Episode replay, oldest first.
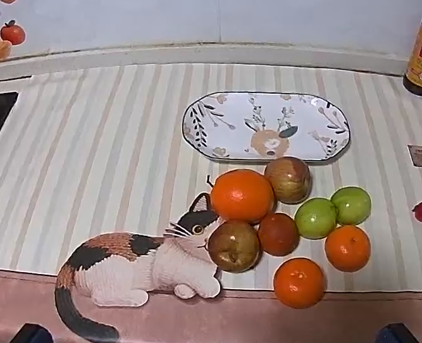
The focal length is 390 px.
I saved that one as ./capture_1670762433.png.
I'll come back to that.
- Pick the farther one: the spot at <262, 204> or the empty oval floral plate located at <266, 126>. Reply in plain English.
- Farther: the empty oval floral plate located at <266, 126>
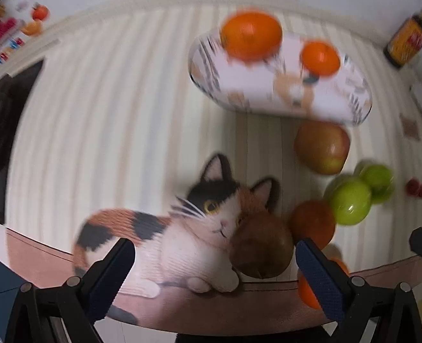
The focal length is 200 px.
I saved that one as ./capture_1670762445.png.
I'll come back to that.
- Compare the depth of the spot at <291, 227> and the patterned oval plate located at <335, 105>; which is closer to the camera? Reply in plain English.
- Going with the spot at <291, 227>.
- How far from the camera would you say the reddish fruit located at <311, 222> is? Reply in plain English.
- About 166 mm.
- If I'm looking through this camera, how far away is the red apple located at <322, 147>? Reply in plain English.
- Roughly 174 mm.
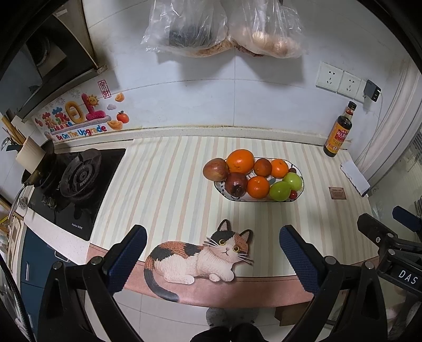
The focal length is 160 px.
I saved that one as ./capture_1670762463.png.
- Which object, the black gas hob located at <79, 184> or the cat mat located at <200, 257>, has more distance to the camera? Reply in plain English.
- That would be the black gas hob.
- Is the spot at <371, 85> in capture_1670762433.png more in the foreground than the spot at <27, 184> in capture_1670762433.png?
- Nope
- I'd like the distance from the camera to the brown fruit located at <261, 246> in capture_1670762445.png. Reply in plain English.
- Somewhere near 156 mm.
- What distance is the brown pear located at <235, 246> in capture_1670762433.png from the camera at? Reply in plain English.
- Its depth is about 466 mm.
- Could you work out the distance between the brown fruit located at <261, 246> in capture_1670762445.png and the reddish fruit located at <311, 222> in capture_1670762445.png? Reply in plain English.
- ~55 mm
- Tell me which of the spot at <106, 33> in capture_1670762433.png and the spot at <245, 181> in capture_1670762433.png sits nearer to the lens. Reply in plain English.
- Closer: the spot at <245, 181> in capture_1670762433.png
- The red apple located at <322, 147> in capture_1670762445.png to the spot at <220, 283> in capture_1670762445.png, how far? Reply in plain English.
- I get 185 mm.
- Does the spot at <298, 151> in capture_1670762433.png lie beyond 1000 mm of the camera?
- Nope
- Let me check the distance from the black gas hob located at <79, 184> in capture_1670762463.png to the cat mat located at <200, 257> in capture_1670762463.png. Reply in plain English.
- Best guess: 546 mm.
